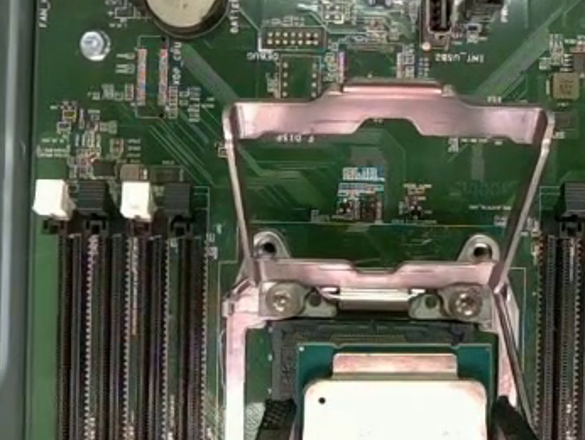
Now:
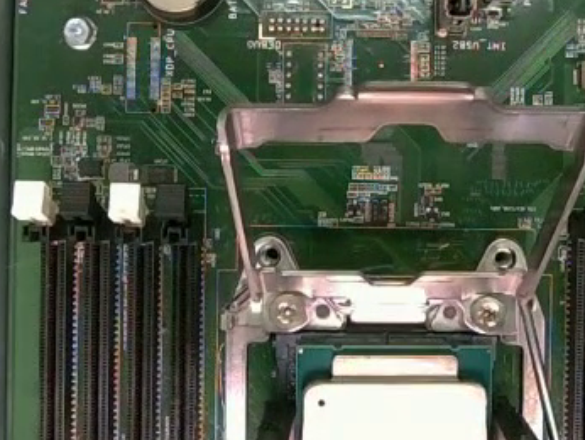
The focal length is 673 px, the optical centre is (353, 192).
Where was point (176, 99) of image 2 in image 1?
[182, 105]
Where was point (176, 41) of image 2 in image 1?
[183, 53]
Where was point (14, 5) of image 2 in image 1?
[35, 20]
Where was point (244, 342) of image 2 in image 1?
[243, 328]
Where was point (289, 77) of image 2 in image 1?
[286, 86]
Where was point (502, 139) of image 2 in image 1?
[480, 144]
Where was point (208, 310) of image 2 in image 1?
[211, 299]
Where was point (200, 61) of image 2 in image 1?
[204, 71]
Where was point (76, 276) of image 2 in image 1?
[90, 267]
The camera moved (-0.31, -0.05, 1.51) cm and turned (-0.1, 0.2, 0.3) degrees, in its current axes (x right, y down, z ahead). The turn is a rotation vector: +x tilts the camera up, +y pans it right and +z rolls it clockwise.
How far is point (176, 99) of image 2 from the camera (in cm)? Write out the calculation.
Same point in image 1: (182, 105)
Lens distortion: small
Without the rotation = (182, 105) rotated by (0.1, -0.2, -0.3) degrees = (179, 105)
Shift in y = 105 - 99 = 6 px, too small to triangulate
Depth by eye ≈ 16.0 cm
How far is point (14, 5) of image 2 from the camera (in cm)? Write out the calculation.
Same point in image 1: (35, 20)
Lens distortion: small
Without the rotation = (35, 20) rotated by (0.1, -0.2, -0.3) degrees = (31, 20)
Shift in x = 31 - 14 = 17 px
Pixels from centre = 31 - 353 = -322 px
Depth = (focal length · move right - pixels from centre · move ahead) / shift = (673 · (-0.31) - (-322) · 1.51) / 17 = (-208.63 - (-486.22)) / 17 = 277.59 / 17 = 16.3 cm
